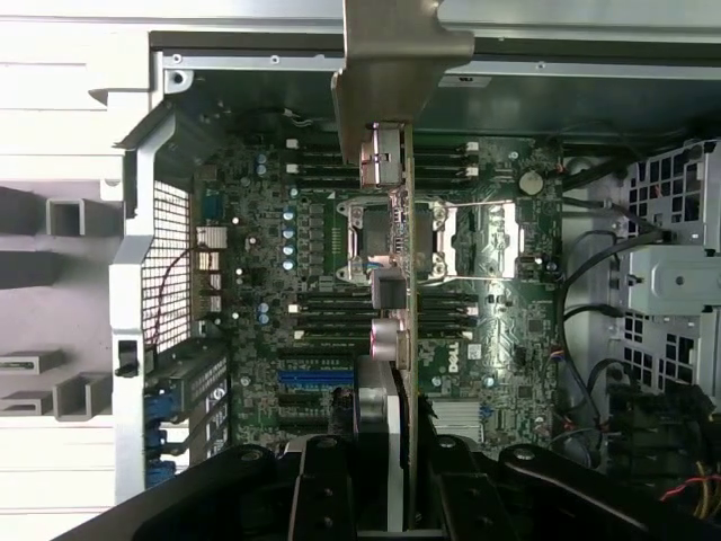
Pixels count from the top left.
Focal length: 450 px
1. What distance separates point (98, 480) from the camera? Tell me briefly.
Depth: 39.9 centimetres.
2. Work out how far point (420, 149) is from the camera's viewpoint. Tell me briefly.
Depth: 37.3 centimetres.
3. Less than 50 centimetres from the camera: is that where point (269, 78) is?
yes
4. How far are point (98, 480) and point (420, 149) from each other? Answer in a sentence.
That's roughly 41.2 centimetres.
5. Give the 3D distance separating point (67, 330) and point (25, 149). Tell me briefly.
Estimated: 16.5 centimetres.
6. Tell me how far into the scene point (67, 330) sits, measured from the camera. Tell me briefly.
Roughly 39.0 centimetres.
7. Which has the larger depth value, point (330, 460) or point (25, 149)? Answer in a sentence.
I'd go with point (25, 149).
